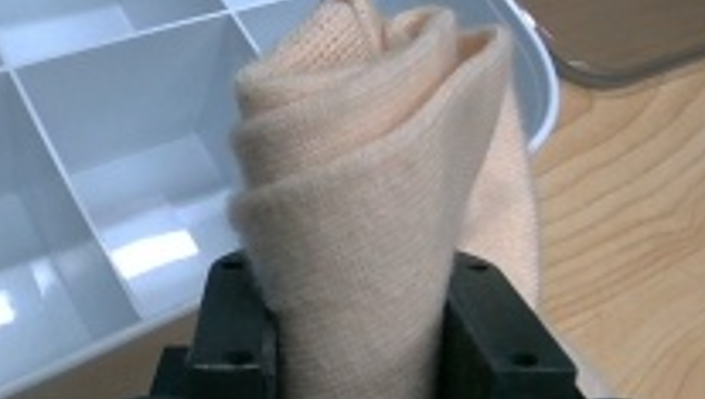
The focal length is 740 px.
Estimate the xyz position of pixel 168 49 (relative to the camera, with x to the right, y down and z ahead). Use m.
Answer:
(-0.050, -0.040, 0.198)

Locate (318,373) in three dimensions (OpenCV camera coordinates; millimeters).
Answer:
(-4, 20, 82)

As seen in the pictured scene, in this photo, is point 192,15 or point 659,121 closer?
point 192,15

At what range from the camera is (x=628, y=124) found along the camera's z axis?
0.327 meters

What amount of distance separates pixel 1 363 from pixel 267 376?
13.9cm

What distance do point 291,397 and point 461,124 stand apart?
3.7cm

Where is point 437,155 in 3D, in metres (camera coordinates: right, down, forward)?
(0.009, -0.005, 0.083)

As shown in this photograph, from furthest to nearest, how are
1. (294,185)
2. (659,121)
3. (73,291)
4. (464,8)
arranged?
(659,121)
(464,8)
(73,291)
(294,185)

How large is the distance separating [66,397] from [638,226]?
0.759 feet

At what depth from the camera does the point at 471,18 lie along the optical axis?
0.216 metres

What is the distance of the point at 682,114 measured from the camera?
343mm

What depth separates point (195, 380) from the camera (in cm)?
7.2

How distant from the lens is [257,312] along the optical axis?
0.084 meters

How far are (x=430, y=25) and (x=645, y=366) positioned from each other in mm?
210

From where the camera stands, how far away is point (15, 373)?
0.183m

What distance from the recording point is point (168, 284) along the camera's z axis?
0.698ft

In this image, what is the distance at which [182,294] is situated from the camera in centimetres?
21.3

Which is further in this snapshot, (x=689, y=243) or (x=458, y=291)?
(x=689, y=243)

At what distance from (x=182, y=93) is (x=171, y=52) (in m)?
0.021

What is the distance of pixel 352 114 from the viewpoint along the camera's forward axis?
0.080 metres

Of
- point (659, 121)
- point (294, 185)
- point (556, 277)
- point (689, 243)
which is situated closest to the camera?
point (294, 185)

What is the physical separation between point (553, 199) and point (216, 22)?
0.150 m

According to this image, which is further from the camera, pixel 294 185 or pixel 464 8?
pixel 464 8
